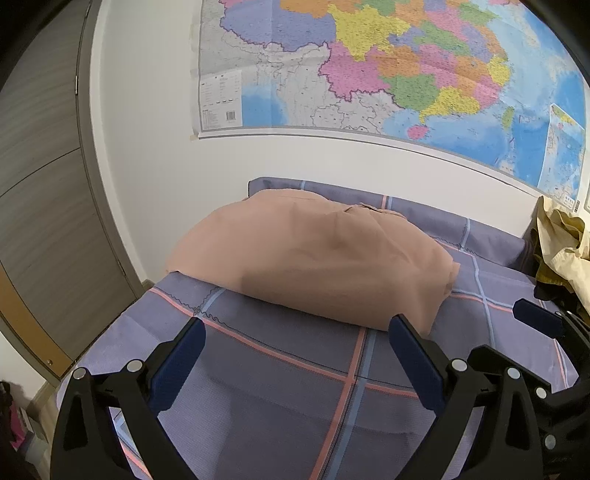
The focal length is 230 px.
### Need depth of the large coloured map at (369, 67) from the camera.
27.0 centimetres

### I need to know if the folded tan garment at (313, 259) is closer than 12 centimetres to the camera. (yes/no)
No

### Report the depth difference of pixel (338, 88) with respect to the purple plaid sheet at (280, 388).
15.6 centimetres

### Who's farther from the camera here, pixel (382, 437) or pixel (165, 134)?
Pixel (165, 134)

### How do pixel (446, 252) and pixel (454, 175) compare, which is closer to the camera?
Pixel (446, 252)

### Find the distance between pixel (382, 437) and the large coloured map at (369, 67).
47.0 centimetres

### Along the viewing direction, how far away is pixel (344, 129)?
35.3 centimetres

